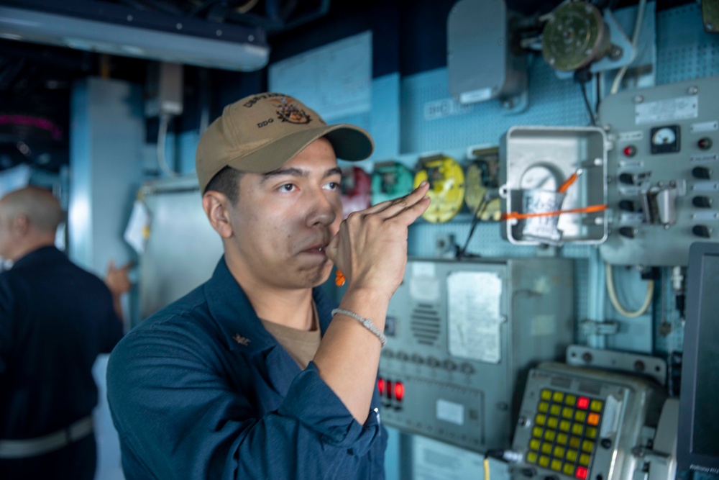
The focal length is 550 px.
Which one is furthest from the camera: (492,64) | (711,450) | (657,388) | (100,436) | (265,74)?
(100,436)

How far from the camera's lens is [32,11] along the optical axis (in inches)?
80.7

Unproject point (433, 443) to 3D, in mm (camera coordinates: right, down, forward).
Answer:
(312, 854, 2324)

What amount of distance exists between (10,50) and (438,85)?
2.37 metres

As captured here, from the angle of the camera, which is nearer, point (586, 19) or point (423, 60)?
point (586, 19)

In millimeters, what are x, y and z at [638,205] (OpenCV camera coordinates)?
(803, -99, 1595)

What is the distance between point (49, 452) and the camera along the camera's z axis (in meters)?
2.39

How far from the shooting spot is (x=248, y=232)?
3.84 feet

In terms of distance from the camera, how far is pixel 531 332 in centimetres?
175

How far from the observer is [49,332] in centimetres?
238

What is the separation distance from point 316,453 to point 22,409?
2.10 m

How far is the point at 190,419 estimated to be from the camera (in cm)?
87

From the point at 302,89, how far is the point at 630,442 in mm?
2260

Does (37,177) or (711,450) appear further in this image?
(37,177)

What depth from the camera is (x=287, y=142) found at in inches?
43.8

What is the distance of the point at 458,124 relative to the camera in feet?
7.37

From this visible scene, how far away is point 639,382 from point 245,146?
1.22m

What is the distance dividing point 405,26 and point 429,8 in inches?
5.3

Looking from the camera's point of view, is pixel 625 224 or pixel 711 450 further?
pixel 625 224

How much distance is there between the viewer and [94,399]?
99.9 inches

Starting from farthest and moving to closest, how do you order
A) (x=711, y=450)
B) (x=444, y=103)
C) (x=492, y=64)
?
(x=444, y=103) > (x=492, y=64) > (x=711, y=450)

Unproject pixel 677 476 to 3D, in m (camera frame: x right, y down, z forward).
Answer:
(0.90, 0.67, 1.57)

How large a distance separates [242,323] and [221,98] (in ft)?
8.92
